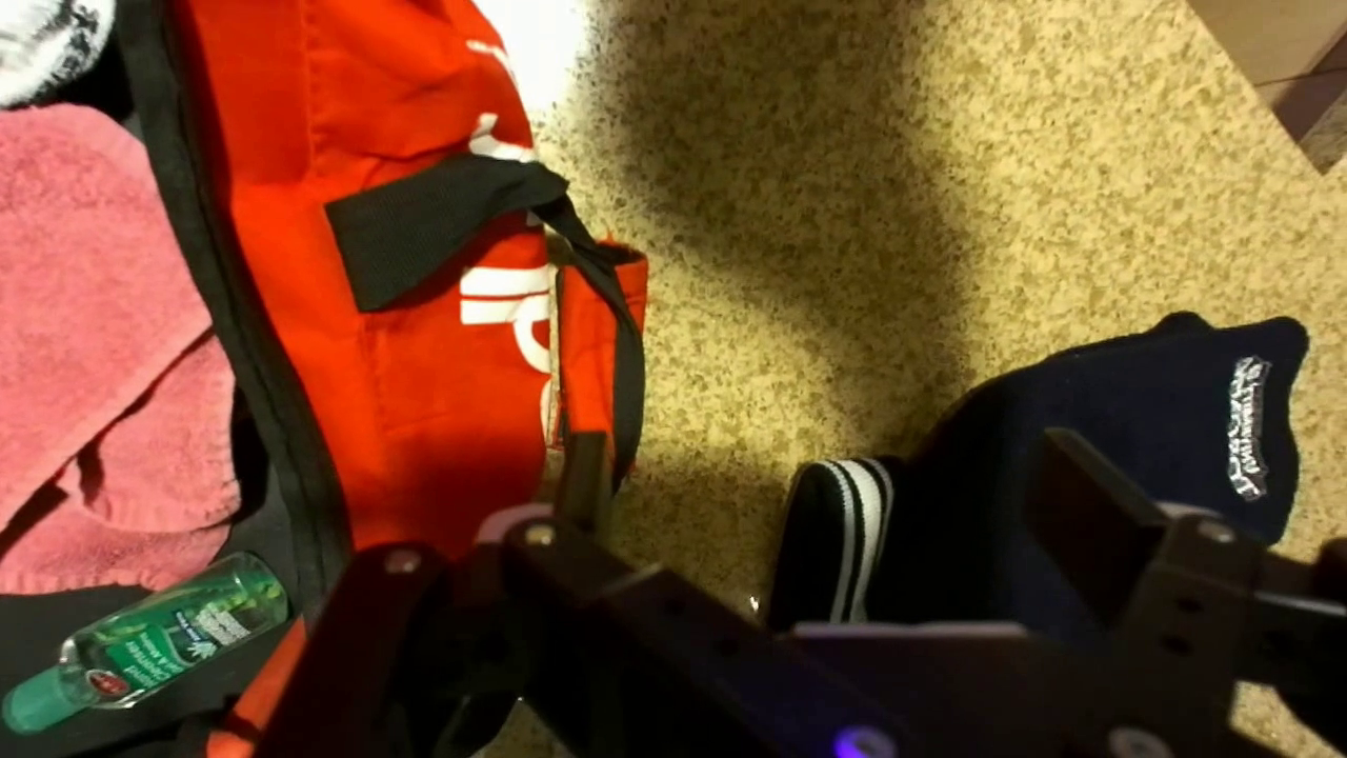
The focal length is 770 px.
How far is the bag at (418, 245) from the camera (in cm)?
25.5
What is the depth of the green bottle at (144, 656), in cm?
34.0
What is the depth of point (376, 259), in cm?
24.6
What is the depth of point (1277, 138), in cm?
40.5
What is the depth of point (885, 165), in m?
0.37
